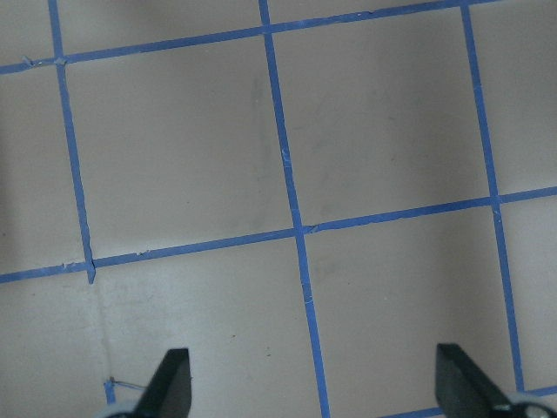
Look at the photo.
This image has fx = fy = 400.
> I'm trying to tell which is farther from the camera, pixel (506, 403) or pixel (446, 174).
pixel (446, 174)
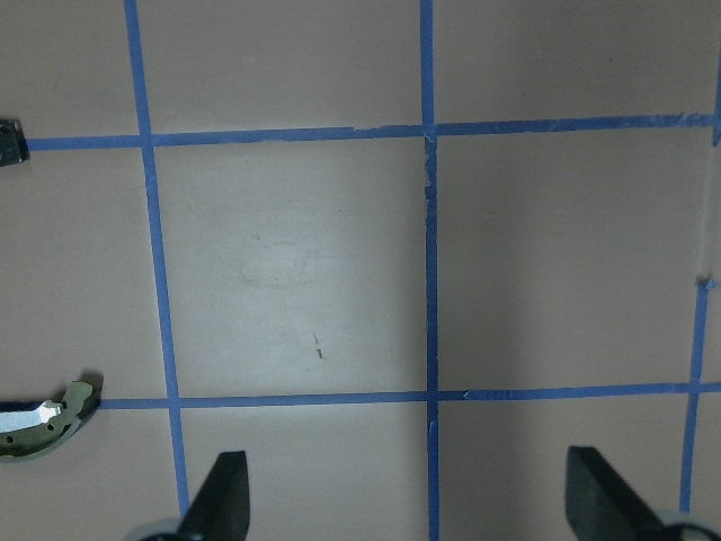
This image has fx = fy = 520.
> I'm trying to tell which is farther from the camera, pixel (690, 520) or pixel (423, 32).
pixel (690, 520)
